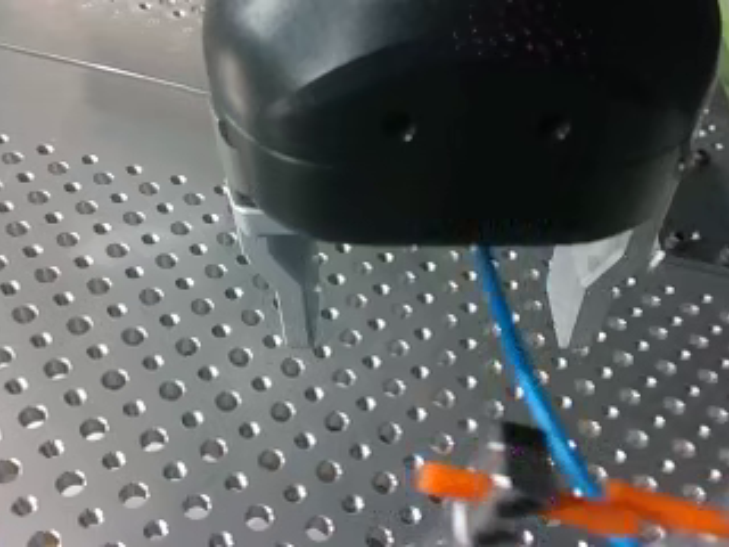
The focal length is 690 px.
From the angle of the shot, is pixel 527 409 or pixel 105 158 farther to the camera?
pixel 105 158

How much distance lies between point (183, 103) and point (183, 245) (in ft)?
0.330

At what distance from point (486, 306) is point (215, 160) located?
0.147 metres

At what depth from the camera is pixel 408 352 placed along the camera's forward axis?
0.922 feet

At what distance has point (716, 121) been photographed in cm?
45.6

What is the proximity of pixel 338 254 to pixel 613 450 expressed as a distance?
14.1 centimetres

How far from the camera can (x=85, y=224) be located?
11.64 inches

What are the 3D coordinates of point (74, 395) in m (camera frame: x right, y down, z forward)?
(-0.101, 0.043, 0.244)

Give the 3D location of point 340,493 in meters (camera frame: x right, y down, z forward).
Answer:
(-0.008, 0.075, 0.235)

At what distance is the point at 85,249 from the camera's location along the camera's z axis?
28.7 cm

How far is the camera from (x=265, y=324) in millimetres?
277

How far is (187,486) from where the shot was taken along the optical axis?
0.746 feet

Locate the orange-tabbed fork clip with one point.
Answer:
[545, 502]

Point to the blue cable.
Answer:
[515, 365]

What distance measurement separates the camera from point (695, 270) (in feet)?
1.149

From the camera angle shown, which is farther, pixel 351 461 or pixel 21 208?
pixel 21 208

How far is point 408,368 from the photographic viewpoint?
27.6 cm

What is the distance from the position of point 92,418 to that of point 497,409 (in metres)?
0.150

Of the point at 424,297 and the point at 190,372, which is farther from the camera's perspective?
the point at 424,297
